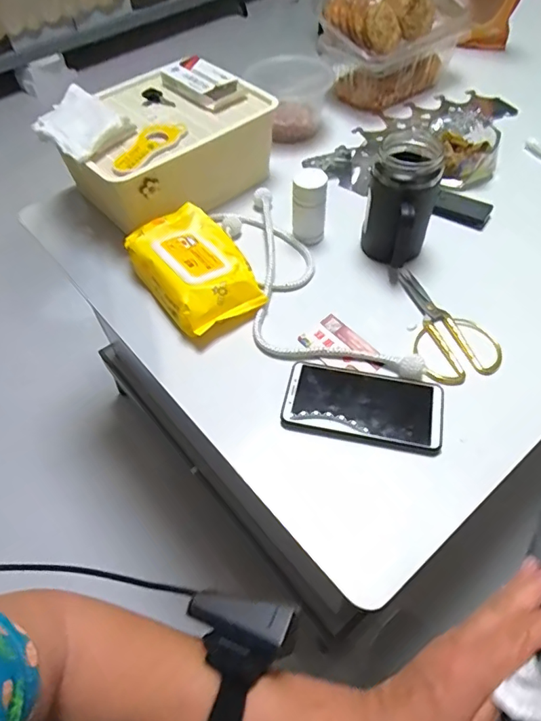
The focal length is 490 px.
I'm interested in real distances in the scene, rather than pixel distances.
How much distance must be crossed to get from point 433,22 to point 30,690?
0.957 meters

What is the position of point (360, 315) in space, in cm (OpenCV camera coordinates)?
(12.0, -6.0, 65.1)

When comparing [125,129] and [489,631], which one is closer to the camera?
[489,631]

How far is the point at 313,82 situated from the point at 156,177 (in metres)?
0.423

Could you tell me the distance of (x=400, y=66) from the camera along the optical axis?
767 millimetres

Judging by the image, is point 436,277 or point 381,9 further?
point 381,9

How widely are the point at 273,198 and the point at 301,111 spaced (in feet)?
0.537

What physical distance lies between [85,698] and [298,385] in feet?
1.032

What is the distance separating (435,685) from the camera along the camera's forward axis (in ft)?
0.933

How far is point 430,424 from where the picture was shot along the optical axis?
0.470 m

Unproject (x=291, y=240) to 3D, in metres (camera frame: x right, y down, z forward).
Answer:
(0.027, -0.156, 0.632)

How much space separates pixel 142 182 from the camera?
0.584m

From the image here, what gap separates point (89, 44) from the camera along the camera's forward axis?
1981mm

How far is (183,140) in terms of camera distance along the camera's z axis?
0.613 m

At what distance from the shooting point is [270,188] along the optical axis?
0.718m

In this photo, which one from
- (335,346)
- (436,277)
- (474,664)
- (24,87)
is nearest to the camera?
(474,664)

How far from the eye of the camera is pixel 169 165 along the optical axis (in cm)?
58.9

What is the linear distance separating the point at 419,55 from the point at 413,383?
593 millimetres

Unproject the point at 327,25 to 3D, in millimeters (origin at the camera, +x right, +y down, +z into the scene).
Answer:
(88, -524, 761)

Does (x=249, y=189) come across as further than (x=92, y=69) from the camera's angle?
No

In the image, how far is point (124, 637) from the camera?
30.7 cm

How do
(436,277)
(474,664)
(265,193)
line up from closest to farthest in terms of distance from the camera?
(474,664), (436,277), (265,193)

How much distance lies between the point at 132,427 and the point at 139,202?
2.361 ft
